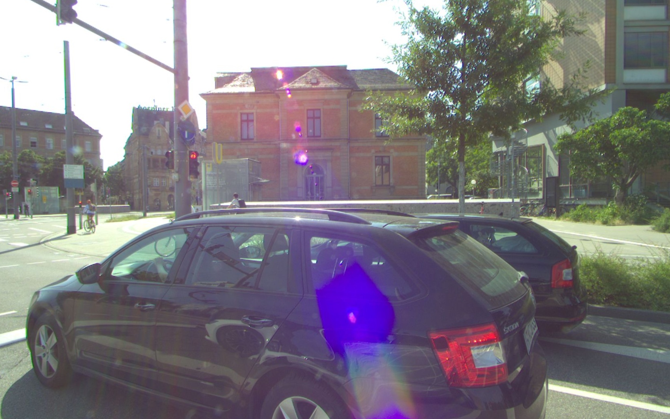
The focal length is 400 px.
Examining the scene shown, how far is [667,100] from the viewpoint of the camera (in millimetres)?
21055

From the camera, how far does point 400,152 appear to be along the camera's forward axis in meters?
36.1

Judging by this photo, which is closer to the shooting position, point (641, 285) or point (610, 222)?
point (641, 285)

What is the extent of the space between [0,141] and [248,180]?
77.5 meters

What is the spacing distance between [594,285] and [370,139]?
30.7 m

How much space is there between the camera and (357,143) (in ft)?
118

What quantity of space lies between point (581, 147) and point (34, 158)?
8181cm

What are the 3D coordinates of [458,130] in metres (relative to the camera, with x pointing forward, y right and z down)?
(7.34, 2.26, -1.39)

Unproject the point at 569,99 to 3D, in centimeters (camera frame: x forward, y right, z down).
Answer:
(649, 374, -170)

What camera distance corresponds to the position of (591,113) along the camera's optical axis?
6277 millimetres

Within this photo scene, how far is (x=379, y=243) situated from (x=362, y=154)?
34481mm

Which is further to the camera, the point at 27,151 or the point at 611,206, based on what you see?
the point at 27,151

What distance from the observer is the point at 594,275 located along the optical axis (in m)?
6.23

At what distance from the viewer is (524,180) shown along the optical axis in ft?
109

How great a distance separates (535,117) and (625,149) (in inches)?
713

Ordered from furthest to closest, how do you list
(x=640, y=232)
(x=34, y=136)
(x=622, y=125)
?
(x=34, y=136), (x=622, y=125), (x=640, y=232)

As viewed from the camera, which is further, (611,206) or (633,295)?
(611,206)

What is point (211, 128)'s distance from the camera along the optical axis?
36.1 metres

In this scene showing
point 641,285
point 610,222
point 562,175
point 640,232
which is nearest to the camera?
point 641,285

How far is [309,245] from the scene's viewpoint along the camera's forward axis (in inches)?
92.0

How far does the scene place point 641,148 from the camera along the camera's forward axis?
65.6ft

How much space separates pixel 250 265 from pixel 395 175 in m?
32.7

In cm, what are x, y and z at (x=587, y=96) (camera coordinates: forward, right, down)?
(640, 397, -171)
